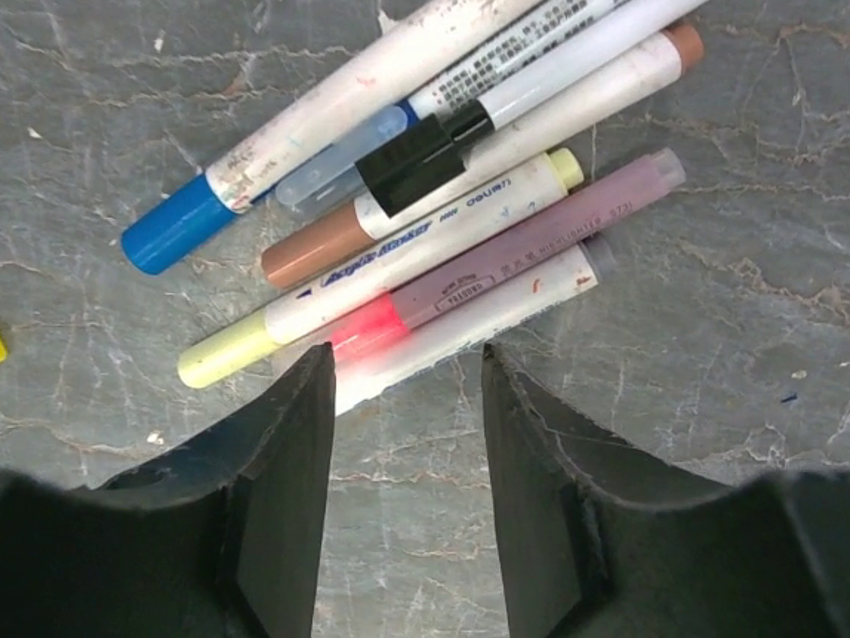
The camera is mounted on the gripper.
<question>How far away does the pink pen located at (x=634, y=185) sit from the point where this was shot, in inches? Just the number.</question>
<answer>6</answer>
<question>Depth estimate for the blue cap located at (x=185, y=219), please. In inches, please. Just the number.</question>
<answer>7</answer>
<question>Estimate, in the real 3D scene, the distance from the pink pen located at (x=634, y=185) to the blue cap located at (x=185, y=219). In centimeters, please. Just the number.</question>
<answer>11</answer>
